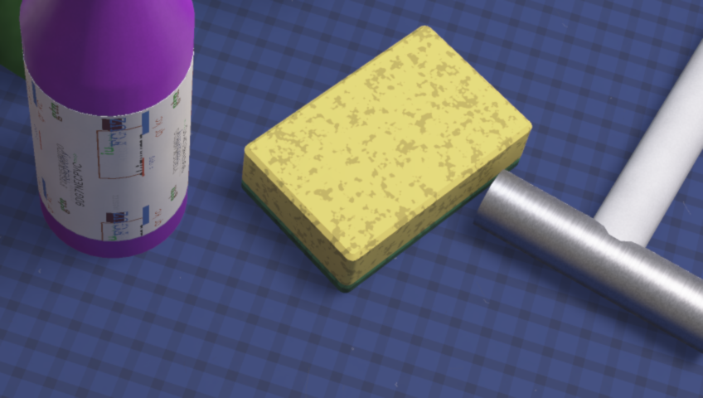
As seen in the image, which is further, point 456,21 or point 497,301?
point 456,21

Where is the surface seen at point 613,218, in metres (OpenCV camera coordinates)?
(0.109, 0.008, 0.679)

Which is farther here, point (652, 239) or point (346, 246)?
point (652, 239)

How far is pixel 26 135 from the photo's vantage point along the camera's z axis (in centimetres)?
69.7

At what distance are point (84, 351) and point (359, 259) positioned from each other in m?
0.116

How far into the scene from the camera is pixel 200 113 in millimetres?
712

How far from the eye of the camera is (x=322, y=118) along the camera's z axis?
0.680 m

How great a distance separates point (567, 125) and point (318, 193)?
13.4 centimetres

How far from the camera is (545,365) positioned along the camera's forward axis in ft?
2.193

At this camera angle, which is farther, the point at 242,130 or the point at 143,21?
the point at 242,130

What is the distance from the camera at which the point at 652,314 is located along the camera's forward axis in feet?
2.189

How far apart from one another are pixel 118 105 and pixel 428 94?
0.164m

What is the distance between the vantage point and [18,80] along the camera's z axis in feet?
2.332

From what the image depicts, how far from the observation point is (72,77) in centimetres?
56.3

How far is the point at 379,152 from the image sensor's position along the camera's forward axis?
26.55 inches

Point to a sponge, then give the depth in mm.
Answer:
(383,157), 674 mm

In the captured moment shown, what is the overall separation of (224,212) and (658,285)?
0.602ft

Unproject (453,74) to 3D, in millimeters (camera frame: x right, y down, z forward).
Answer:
(44, -54, 699)
